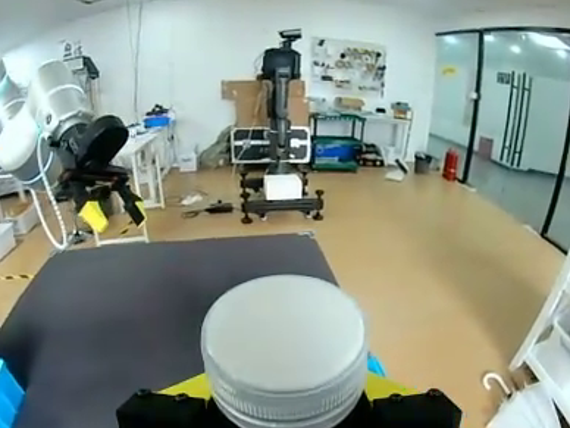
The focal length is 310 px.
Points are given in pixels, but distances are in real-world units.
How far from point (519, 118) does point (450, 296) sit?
2.73m

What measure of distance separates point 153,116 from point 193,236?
5.074 ft

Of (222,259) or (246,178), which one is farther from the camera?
(246,178)

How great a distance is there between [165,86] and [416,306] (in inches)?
156.04

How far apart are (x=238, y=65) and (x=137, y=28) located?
158.4 centimetres

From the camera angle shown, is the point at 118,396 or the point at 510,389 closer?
the point at 118,396

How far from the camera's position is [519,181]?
295.0 cm

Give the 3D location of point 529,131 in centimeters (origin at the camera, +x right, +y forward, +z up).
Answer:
(279.0, 271.0, 109.3)

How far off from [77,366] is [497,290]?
88.60 inches

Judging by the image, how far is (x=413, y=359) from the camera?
1.27 meters

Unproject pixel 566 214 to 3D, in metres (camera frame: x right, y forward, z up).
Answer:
(2.885, 2.239, 0.139)

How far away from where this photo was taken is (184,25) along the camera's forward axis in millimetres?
3519

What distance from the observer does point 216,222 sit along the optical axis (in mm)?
2589

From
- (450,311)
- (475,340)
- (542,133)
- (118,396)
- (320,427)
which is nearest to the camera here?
(320,427)

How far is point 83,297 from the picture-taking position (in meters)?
0.50

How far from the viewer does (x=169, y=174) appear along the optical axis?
154.50 inches

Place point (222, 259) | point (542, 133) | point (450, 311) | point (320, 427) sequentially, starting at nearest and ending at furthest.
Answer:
point (320, 427), point (222, 259), point (450, 311), point (542, 133)

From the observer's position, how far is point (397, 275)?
6.306 feet

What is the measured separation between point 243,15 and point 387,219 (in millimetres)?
3304

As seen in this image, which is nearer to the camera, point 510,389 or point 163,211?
point 510,389

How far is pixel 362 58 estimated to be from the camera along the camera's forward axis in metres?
4.09

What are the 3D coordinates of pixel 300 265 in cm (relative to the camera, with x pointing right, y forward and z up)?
(3.1, 62.8, -10.5)

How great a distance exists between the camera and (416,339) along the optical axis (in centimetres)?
140.0
